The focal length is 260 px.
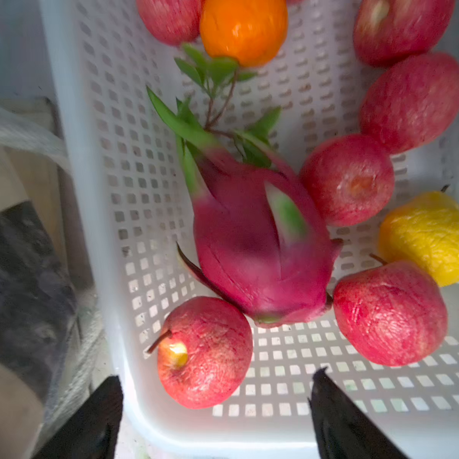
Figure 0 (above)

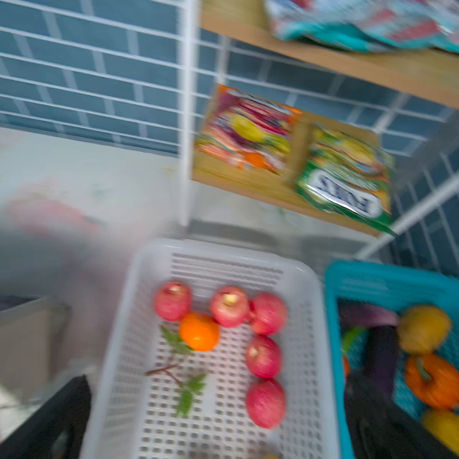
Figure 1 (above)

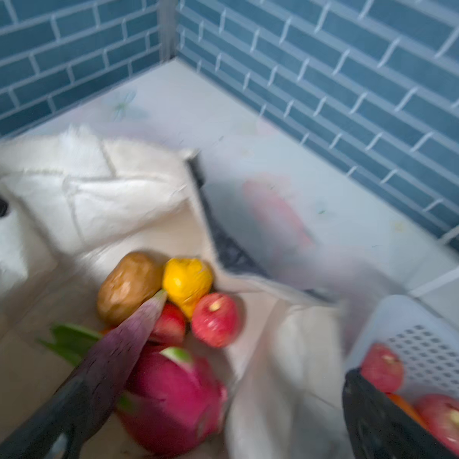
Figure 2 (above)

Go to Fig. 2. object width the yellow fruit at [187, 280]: 62 mm.
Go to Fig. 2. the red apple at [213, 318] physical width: 60 mm.
